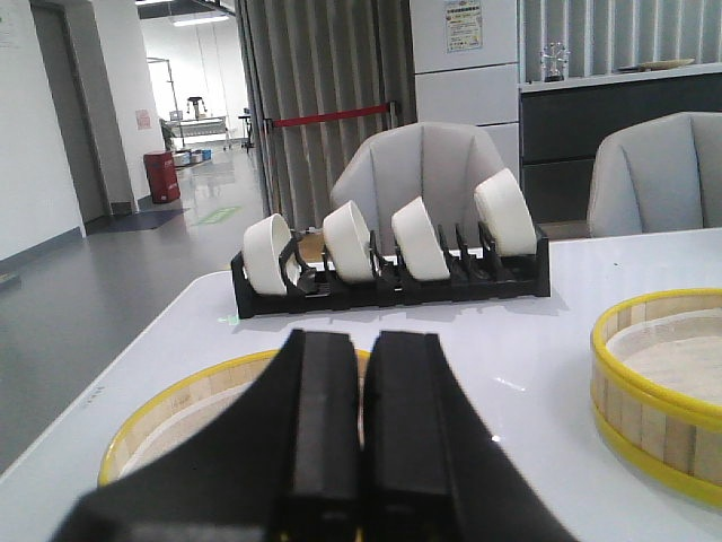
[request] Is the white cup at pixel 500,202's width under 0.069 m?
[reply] yes
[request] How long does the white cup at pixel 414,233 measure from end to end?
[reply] 0.105 m
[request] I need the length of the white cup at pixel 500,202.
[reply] 0.107 m
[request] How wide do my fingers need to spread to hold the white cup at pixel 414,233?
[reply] 0.046 m
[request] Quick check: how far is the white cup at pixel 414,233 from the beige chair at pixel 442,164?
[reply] 0.910 m
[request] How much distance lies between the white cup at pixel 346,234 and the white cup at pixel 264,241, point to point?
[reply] 0.108 m
